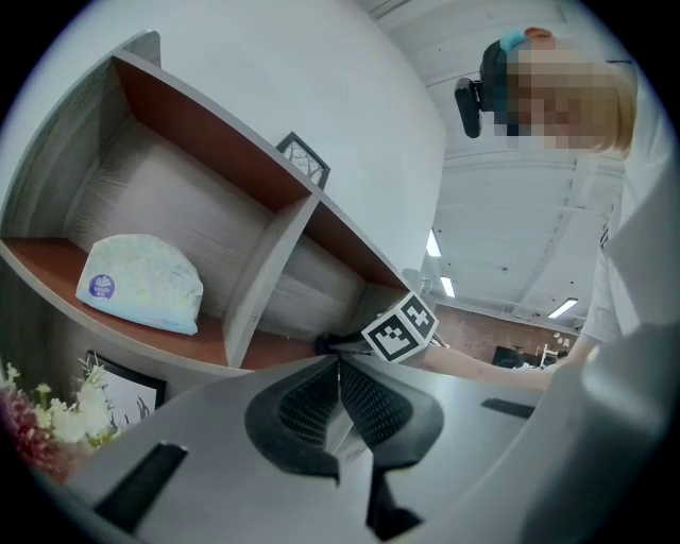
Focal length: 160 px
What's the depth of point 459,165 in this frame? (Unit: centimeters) 118.5 centimeters
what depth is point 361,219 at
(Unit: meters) 0.404 meters
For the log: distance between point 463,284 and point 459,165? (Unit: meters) 2.824 meters
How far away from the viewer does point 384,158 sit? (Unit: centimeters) 43.6 centimeters
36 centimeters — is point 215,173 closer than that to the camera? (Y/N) Y
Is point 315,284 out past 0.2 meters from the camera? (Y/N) Y
